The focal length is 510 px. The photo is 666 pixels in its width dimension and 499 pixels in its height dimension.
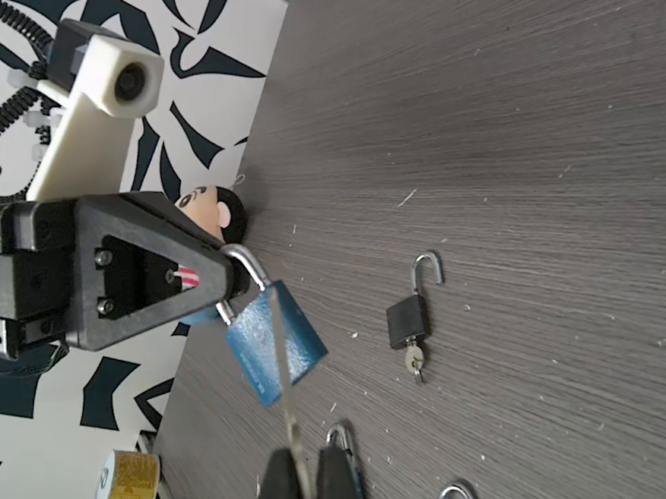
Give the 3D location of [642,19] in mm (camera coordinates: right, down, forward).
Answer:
(181, -128, 296)

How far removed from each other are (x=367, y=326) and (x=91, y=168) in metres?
0.26

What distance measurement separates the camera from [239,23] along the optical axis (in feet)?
2.77

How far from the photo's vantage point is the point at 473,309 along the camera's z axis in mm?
349

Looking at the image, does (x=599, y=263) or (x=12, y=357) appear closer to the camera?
(x=12, y=357)

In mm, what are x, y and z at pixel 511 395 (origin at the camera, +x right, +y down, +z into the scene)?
(101, 76, 311)

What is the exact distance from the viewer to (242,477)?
0.53 m

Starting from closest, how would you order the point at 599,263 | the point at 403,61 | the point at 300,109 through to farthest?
the point at 599,263 → the point at 403,61 → the point at 300,109

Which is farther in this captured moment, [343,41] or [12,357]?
[343,41]

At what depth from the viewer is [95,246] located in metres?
0.23

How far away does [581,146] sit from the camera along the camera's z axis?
30.9cm

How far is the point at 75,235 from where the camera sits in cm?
23.0

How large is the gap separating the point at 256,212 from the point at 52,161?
1.517 feet

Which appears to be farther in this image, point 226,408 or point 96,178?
point 226,408

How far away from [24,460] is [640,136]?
845 millimetres

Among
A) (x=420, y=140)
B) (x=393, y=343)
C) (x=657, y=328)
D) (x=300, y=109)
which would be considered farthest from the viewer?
(x=300, y=109)

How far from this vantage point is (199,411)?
667mm

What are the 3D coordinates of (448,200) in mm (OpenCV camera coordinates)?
(87, -37, 392)

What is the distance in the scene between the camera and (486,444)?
0.32 metres

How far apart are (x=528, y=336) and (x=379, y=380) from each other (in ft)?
0.43

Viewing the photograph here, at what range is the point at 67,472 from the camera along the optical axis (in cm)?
78.6

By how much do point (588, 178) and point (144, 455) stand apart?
66.7cm

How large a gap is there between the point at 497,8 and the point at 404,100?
0.11 meters
